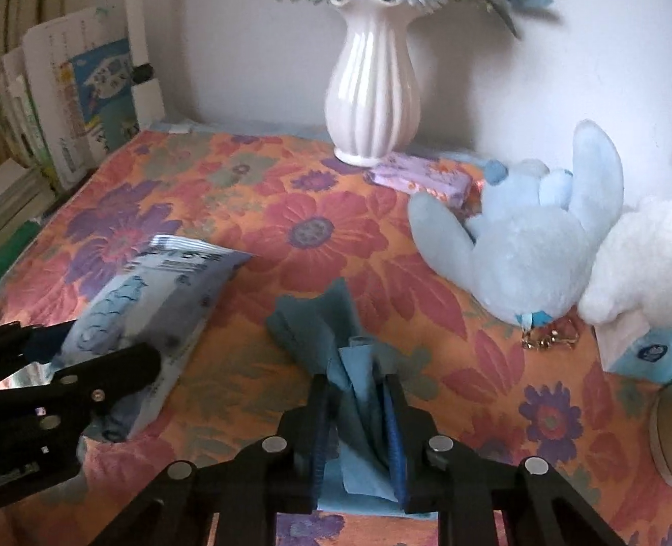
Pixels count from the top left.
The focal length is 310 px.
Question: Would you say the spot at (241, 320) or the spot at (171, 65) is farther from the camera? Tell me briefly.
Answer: The spot at (171, 65) is deeper.

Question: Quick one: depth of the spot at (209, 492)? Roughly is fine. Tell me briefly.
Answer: Its depth is about 6 cm.

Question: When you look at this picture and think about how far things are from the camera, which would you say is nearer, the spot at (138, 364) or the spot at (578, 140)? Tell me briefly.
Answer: It's the spot at (138, 364).

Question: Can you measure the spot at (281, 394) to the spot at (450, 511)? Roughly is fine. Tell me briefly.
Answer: Approximately 10 cm.

